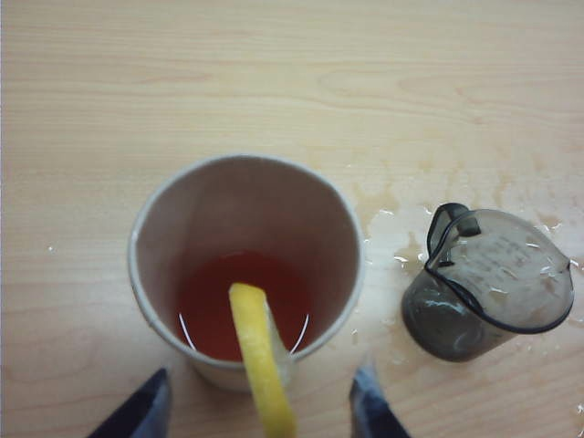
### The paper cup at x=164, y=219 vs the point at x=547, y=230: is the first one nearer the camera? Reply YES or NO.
YES

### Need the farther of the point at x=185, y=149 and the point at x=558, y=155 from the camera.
the point at x=558, y=155

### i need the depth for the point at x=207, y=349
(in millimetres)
183 millimetres

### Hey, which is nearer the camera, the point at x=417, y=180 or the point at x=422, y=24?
the point at x=417, y=180

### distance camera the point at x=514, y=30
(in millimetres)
405 millimetres

